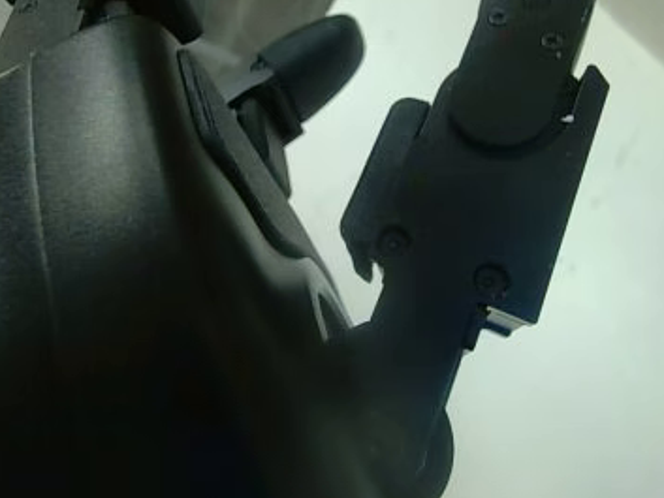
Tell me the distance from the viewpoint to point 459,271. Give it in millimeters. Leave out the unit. 77
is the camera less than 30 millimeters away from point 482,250 No
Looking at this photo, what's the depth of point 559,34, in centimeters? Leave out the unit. 8.2
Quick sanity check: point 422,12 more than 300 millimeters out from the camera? Yes
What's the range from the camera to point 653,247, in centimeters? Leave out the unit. 29.1
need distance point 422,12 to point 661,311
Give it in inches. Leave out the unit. 12.1
